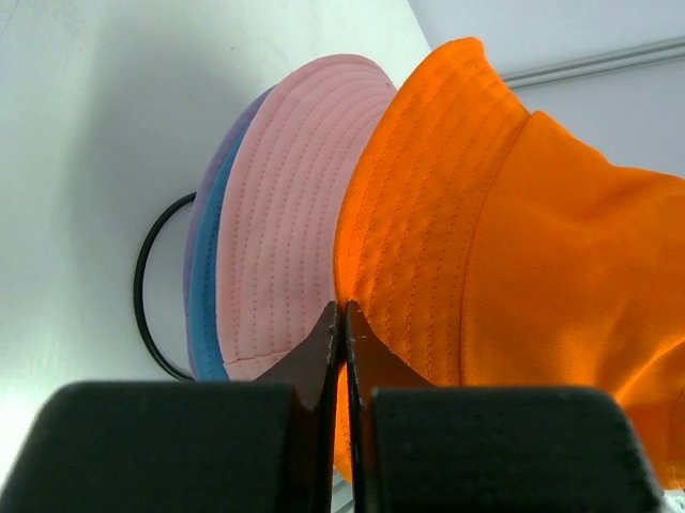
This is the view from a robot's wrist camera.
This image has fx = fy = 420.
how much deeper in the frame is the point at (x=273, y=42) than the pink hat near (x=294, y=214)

0.184 m

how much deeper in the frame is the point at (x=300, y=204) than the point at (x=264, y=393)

0.152 m

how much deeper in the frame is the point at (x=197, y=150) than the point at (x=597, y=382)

0.148 m

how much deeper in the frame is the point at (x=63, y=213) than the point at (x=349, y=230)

0.062 m

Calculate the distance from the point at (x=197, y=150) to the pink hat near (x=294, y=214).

0.147 m

